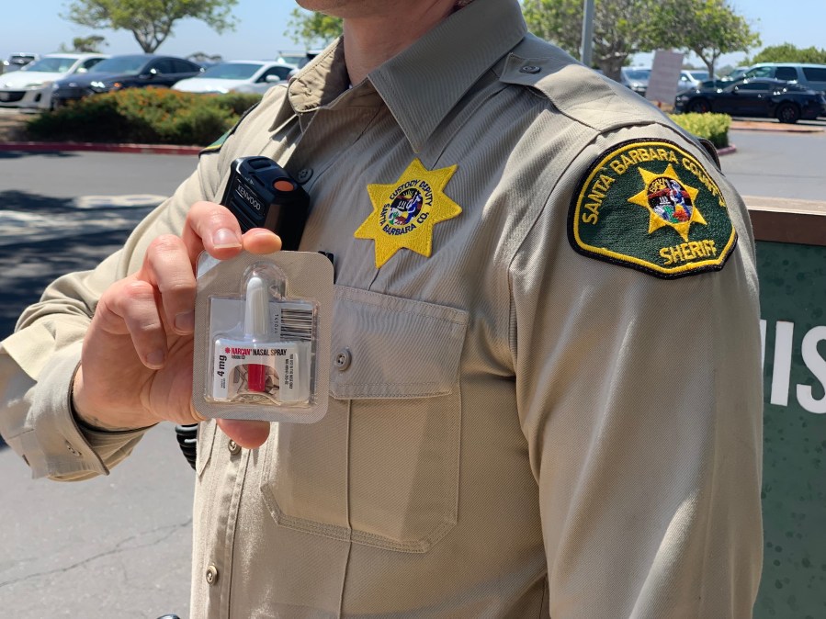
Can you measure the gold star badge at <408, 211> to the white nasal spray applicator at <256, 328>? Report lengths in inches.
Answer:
5.7
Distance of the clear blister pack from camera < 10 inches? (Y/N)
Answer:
N
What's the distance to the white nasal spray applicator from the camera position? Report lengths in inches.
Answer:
34.4
